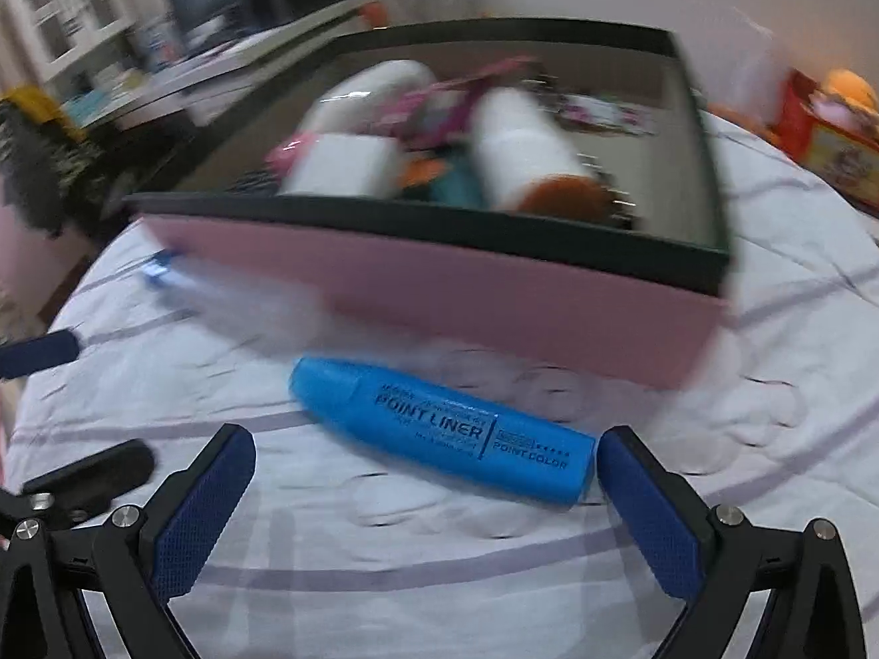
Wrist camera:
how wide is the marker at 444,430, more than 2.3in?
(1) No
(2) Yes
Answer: (1) No
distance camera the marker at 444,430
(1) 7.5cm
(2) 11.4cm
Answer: (2) 11.4cm
